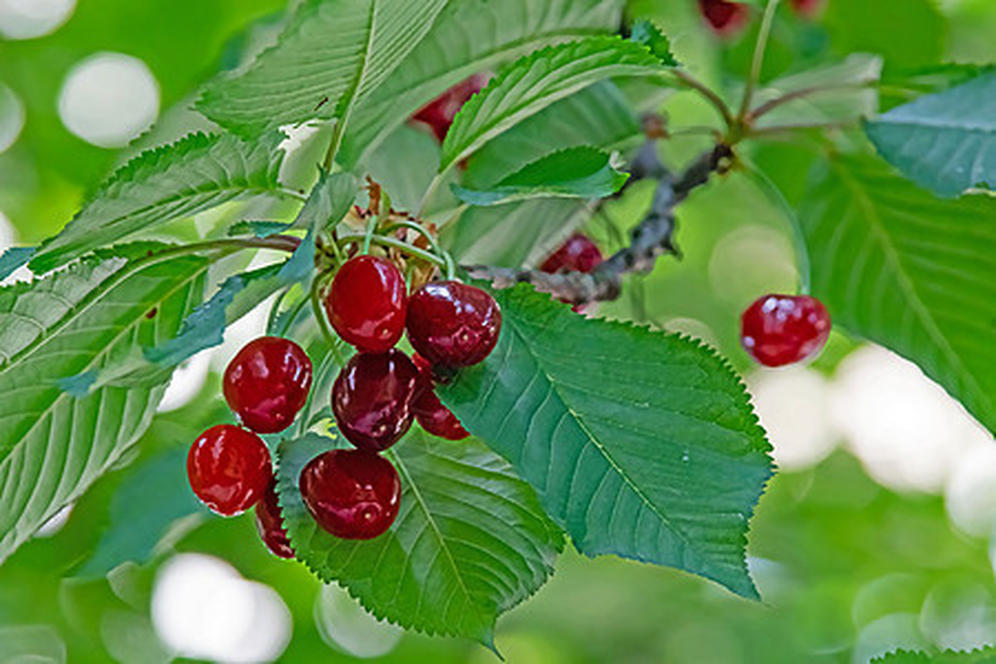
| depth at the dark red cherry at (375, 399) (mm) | 376 |
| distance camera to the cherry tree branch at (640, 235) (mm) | 516 |
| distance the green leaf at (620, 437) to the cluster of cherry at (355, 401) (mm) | 61 |
